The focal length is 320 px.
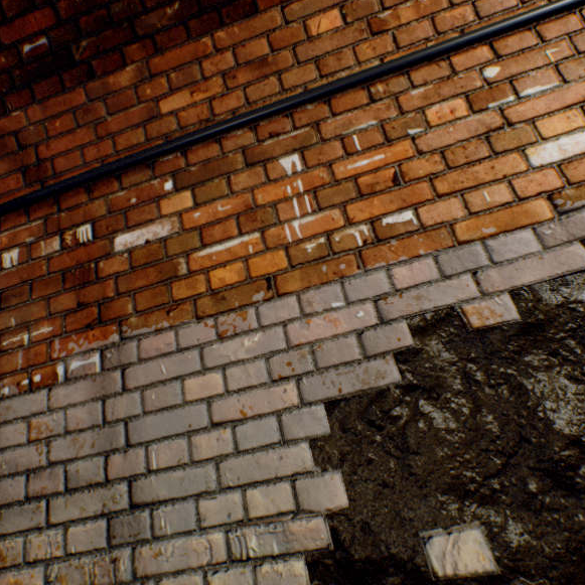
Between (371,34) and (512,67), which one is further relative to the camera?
(371,34)

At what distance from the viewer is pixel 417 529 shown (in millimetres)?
890

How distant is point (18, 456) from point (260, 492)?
3.00 ft

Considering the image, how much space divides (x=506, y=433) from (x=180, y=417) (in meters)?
0.98

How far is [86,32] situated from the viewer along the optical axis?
140 cm

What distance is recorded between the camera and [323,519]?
894mm

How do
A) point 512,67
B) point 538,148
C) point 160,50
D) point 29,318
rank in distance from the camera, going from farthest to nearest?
point 160,50, point 29,318, point 512,67, point 538,148

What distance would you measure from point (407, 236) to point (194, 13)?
1326 millimetres

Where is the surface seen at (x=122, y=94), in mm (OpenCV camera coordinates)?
(-767, -894, 1407)

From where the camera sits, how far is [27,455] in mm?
1142

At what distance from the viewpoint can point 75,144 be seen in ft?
4.67

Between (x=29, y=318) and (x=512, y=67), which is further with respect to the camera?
(x=29, y=318)

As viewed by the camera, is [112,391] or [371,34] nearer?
[112,391]

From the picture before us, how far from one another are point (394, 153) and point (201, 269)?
84 cm

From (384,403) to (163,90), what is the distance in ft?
5.07

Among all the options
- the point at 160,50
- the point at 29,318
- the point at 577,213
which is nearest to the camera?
the point at 577,213

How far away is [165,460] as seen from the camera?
3.46ft

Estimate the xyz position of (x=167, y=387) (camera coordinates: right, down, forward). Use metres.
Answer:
(-0.44, 0.33, 1.12)

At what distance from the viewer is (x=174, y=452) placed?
1.06 m

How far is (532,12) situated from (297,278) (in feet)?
4.20

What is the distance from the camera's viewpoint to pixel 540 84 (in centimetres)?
117

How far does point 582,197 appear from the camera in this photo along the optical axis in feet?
3.43

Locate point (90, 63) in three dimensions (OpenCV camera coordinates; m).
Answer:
(-0.92, -1.04, 1.41)
